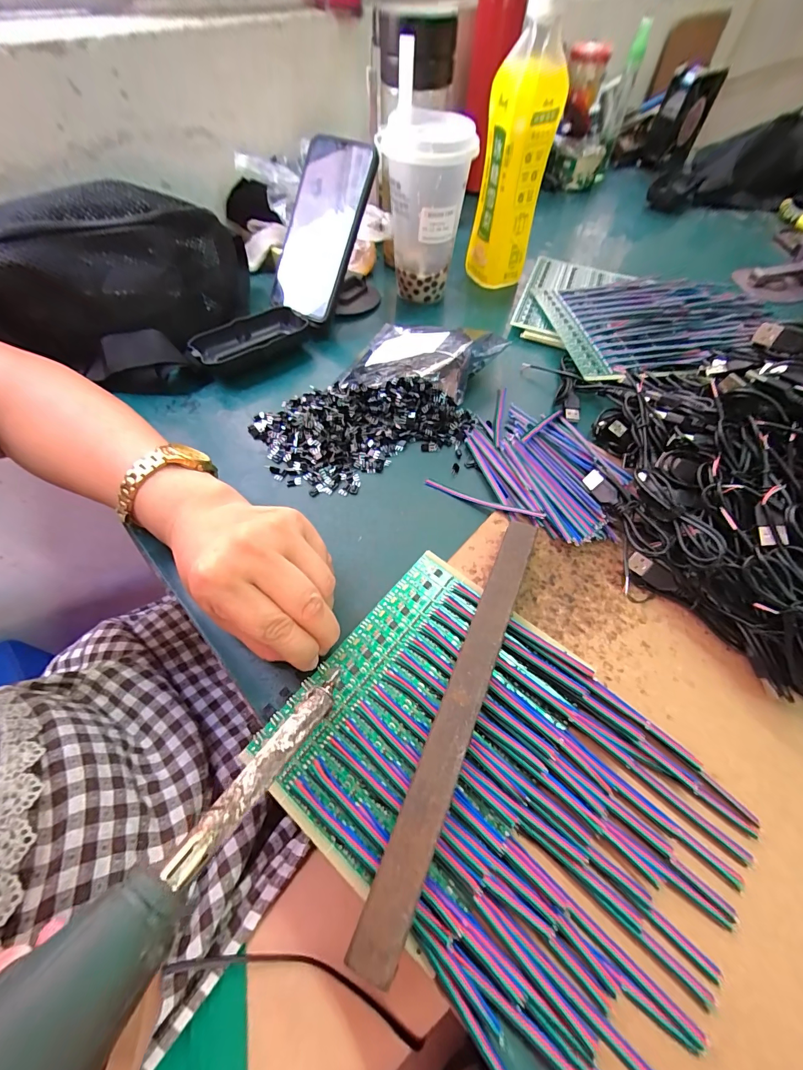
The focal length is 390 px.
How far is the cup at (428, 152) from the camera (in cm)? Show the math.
Edge pixels: (400, 35), (434, 302)
True size: about 27.3 cm
Size in pixels = sqrt((434 - 400)^2 + (302 - 35)^2) = 269 px
Distance from the camera = focal length * true size / size in pixels = 390 * 27.3 / 269 = 39.6 cm
